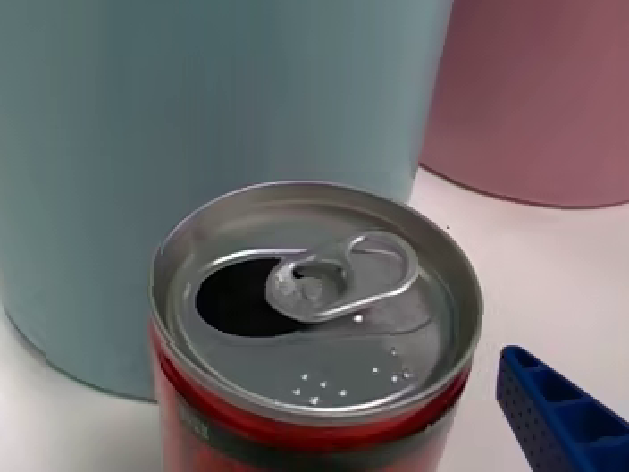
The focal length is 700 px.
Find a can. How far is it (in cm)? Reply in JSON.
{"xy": [310, 383], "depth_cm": 9.7}
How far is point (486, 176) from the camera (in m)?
0.300
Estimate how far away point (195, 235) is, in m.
0.121
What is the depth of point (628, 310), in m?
0.250
